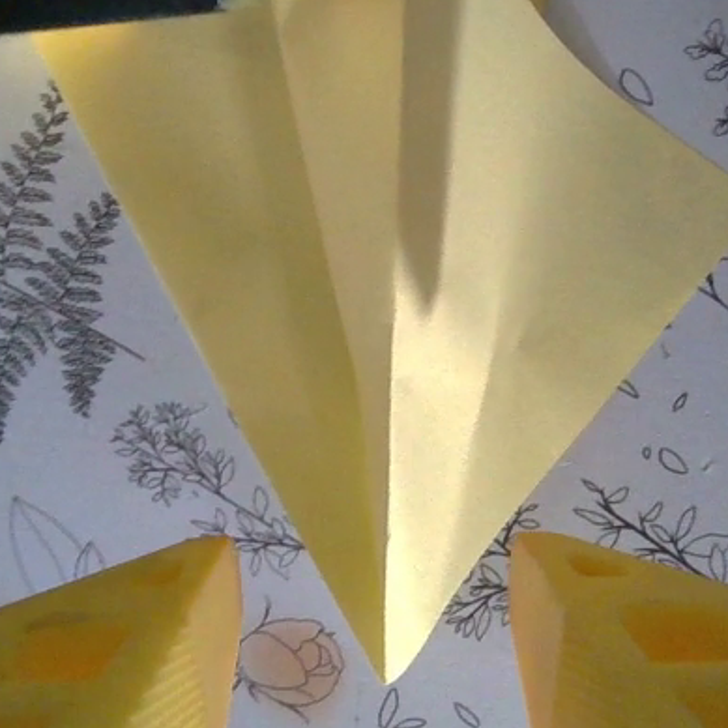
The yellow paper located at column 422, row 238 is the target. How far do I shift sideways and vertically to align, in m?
0.01 metres right, 0.03 metres up
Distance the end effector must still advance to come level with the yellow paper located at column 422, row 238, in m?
Approximately 0.04 metres
